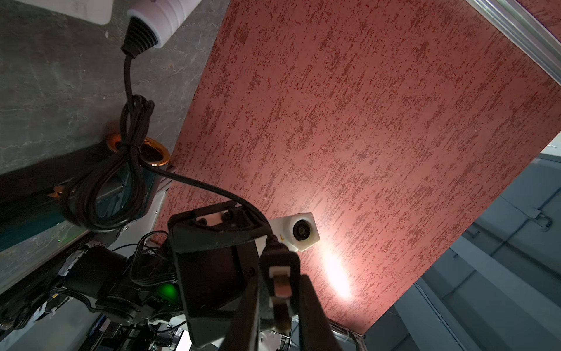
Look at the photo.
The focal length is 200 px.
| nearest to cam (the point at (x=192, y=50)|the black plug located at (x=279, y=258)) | The black plug located at (x=279, y=258) |
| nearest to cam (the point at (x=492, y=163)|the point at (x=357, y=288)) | The point at (x=492, y=163) |
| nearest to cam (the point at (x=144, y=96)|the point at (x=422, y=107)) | The point at (x=144, y=96) |
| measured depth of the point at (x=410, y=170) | 0.604 meters |
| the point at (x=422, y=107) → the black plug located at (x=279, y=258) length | 0.639 meters |
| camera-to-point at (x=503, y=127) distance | 0.566 meters |
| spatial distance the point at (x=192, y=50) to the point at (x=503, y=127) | 0.835 meters |
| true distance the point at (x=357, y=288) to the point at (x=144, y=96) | 0.861 meters |
